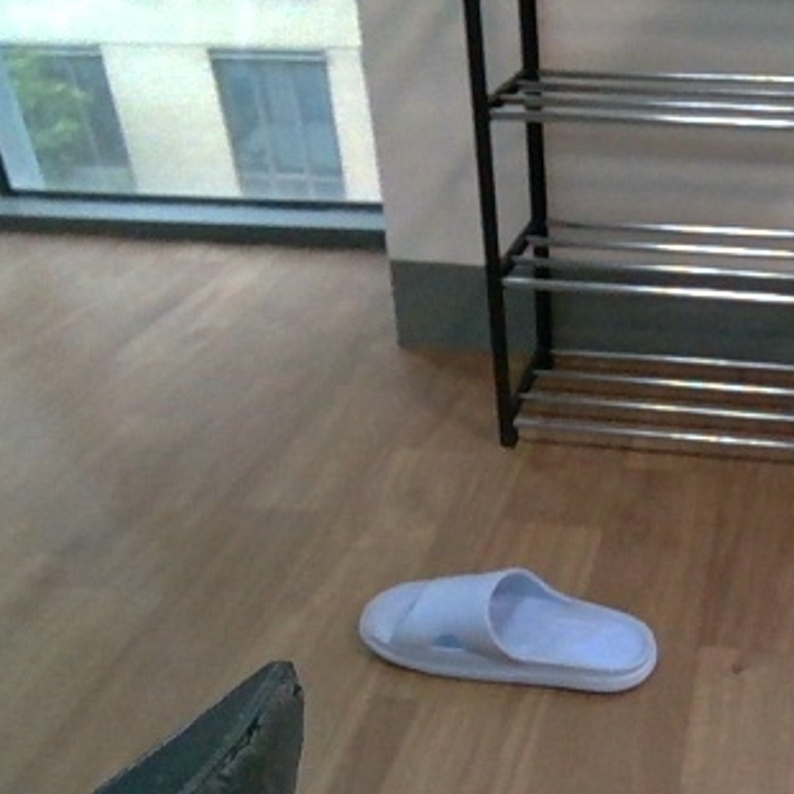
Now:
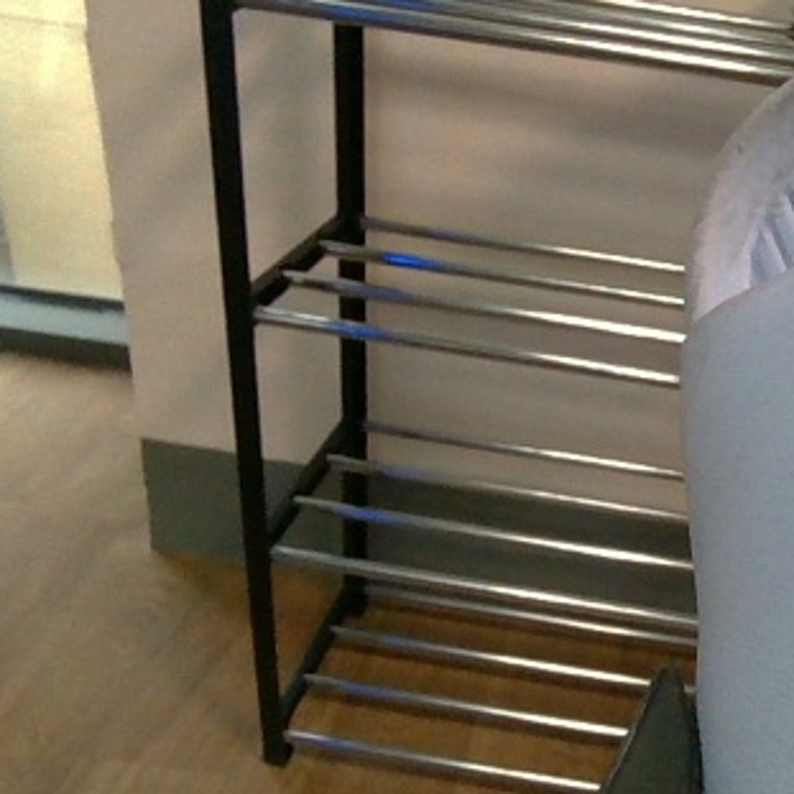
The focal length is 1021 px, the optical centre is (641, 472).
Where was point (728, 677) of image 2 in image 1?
moved
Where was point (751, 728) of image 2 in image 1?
moved
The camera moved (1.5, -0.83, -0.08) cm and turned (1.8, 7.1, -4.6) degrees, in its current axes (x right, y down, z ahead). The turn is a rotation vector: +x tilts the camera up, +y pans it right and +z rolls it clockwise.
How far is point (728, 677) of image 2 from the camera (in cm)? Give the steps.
Same point in image 1: it moved, so can't triangulate
Depth: about 8.0 cm
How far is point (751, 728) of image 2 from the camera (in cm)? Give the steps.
Same point in image 1: it moved, so can't triangulate
Depth: about 7.7 cm
